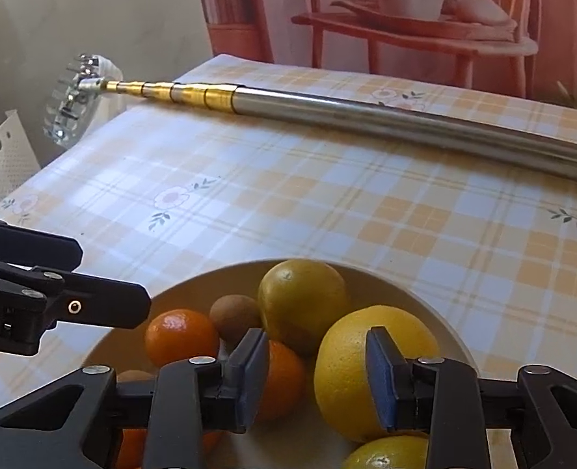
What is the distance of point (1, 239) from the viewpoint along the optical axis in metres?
0.216

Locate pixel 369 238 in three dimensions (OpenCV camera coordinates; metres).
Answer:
(0.052, 0.003, 0.316)

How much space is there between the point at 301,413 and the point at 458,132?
0.247 meters

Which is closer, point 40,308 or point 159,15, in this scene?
point 40,308

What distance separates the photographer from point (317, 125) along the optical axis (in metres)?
0.440

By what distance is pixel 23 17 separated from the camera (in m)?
1.170

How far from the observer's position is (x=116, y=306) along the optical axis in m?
0.179

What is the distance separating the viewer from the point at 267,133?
0.447m

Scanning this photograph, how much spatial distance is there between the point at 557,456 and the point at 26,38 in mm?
1531

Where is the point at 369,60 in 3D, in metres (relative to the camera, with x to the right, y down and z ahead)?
(0.149, -0.324, 0.864)

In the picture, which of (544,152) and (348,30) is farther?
(348,30)

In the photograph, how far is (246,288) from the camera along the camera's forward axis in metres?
0.269

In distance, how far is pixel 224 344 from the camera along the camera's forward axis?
0.808 feet

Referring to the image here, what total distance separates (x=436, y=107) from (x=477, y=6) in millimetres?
357

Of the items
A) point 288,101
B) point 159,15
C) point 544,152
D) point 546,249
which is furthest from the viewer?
point 159,15

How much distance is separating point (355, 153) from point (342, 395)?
254mm

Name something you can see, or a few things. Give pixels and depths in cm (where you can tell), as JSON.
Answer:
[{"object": "bowl", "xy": [438, 325]}, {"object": "big lemon", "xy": [347, 373], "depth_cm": 18.4}]

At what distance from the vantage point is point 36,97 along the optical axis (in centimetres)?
131.2
